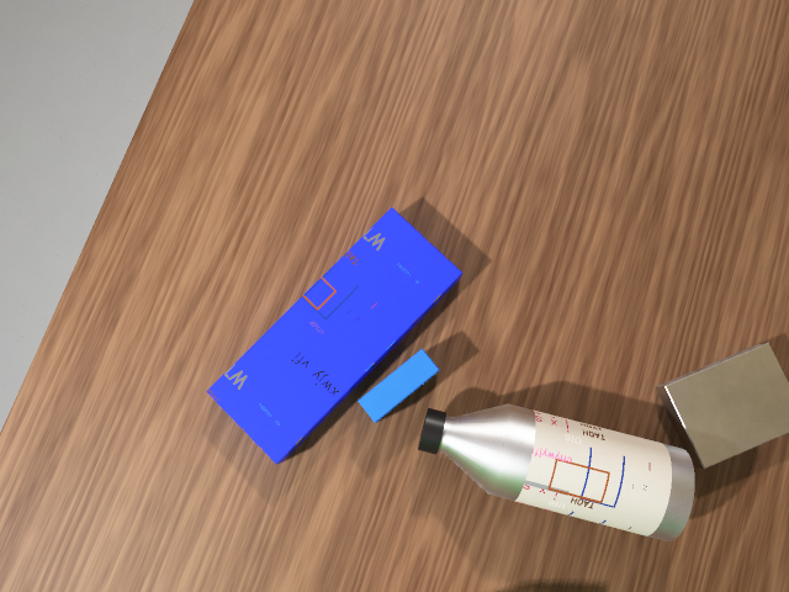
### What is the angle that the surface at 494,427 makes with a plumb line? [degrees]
50°

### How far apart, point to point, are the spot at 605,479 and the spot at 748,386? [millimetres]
141 mm

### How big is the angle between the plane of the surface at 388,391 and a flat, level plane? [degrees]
0°

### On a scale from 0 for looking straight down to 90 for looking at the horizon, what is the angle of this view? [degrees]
10°

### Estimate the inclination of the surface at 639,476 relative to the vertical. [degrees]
80°

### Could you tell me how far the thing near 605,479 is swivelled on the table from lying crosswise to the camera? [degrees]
14°

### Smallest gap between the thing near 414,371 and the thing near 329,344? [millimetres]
10 mm

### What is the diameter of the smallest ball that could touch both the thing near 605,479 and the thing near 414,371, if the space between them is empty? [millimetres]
15 mm

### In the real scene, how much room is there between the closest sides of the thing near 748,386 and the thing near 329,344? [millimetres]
167 mm

